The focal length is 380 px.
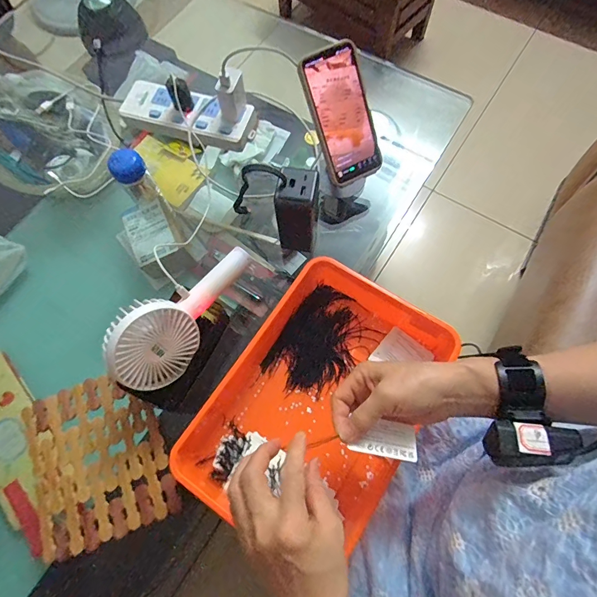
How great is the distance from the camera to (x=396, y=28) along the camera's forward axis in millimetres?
1432

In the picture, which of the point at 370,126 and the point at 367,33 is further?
the point at 367,33

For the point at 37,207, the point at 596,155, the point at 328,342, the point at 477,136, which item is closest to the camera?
the point at 328,342

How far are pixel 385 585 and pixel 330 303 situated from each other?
325 mm

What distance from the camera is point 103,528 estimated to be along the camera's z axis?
1.474 feet

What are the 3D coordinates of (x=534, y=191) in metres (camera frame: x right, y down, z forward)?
(0.799, -0.362, 1.278)

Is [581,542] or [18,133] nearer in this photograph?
[581,542]

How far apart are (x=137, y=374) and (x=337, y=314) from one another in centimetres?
26.0

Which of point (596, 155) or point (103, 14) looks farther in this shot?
point (596, 155)

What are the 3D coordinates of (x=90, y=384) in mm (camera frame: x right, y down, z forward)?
(-279, 116, 506)

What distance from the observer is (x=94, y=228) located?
798mm

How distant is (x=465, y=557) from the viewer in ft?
1.069

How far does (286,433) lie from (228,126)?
0.487m

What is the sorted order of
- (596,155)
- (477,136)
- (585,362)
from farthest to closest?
1. (477,136)
2. (596,155)
3. (585,362)

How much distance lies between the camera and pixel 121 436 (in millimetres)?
484

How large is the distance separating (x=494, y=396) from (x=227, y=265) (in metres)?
0.320

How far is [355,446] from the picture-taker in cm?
34.1

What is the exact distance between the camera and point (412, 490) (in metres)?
0.467

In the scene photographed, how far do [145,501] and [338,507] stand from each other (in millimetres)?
233

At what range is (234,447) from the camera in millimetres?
464

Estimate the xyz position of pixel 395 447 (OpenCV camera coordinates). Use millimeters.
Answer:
(89, 138, 347)

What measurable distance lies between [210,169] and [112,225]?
0.785ft

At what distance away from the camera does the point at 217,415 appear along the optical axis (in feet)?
1.566
